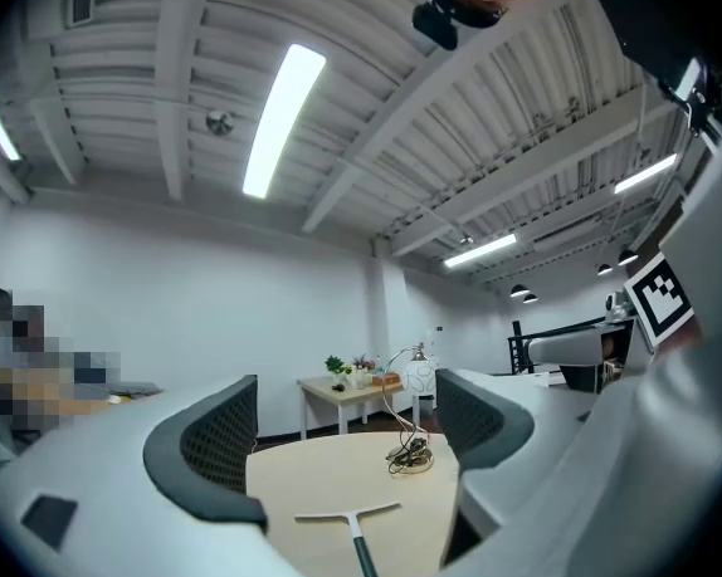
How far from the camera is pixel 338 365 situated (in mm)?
2022

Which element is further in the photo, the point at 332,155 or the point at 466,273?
the point at 466,273

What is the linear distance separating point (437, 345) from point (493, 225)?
2.68 metres

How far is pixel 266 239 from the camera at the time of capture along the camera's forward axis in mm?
2240

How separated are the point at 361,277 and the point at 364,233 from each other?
32.38 inches

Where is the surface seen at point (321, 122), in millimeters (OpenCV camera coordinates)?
(-342, -1511, 1359)

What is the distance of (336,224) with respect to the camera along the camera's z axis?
2980mm

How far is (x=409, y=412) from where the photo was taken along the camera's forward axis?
272.3 centimetres

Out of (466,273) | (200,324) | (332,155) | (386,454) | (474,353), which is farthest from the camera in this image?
(466,273)

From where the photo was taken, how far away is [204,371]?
1.50 meters

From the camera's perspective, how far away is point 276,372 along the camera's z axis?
1.97 m

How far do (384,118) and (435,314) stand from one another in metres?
3.88

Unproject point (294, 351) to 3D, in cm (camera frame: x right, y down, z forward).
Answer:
(-80.0, 77.5, 217.9)

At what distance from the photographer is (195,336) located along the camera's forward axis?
1520 mm

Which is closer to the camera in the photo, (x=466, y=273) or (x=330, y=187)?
(x=330, y=187)

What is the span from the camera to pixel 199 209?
168.3cm

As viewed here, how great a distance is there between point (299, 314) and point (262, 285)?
1.941 feet

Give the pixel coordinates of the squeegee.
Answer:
(355, 527)
